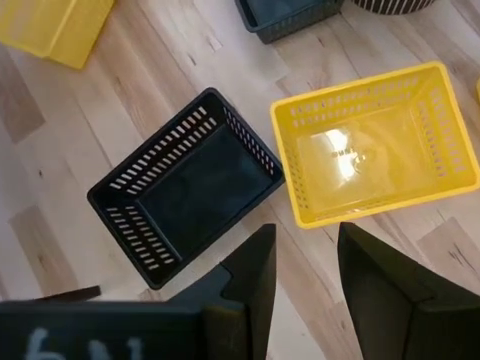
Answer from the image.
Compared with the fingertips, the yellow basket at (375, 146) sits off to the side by 3.4 inches to the right.
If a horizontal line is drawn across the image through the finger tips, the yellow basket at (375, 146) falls above it.
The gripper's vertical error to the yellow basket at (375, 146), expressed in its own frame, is 1.0 inches down.
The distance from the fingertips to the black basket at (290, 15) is 10.7 inches.
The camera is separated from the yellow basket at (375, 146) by 12.9 inches.
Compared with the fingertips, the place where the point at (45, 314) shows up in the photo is lower.
